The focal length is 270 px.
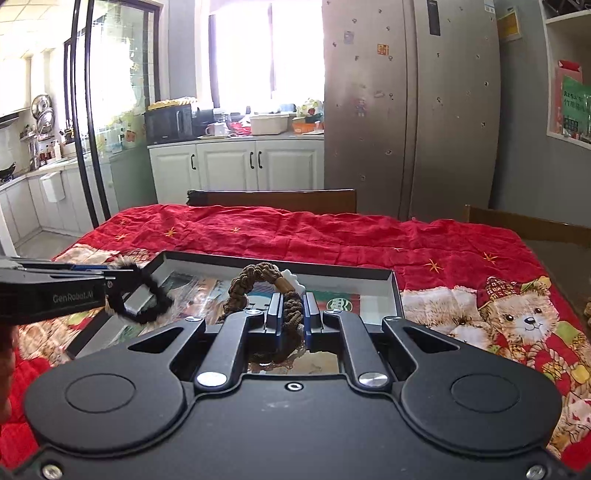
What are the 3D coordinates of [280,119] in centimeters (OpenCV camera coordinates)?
(-9.3, -76.7, 175.8)

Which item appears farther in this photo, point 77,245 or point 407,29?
point 407,29

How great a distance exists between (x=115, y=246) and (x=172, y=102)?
1.687 meters

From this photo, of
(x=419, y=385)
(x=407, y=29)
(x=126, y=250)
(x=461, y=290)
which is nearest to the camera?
(x=419, y=385)

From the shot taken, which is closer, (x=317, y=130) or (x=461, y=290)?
(x=461, y=290)

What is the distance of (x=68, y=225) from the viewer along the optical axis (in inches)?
87.45

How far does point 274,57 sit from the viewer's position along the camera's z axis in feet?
6.089

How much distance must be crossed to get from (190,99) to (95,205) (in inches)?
42.23

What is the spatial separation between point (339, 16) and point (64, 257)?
137.7 centimetres

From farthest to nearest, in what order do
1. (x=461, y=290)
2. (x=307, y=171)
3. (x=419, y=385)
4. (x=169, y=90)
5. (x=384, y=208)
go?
(x=169, y=90), (x=307, y=171), (x=384, y=208), (x=461, y=290), (x=419, y=385)

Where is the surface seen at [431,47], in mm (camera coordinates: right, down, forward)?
(645, -870, 956)

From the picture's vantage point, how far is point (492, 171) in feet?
3.737

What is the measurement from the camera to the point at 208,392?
0.050 m

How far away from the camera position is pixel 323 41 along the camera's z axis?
3.466 ft

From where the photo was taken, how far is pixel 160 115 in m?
1.764

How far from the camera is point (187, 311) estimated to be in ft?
1.013

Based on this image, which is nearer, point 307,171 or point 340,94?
point 340,94

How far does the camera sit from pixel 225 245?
461 millimetres

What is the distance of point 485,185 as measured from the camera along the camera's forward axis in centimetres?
117.8

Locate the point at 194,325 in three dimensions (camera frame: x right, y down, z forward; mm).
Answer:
(-32, 29, 80)

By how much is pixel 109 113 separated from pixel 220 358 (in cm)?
216.9

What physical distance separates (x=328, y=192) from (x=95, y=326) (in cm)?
57.1

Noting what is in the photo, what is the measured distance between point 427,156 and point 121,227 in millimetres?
1284
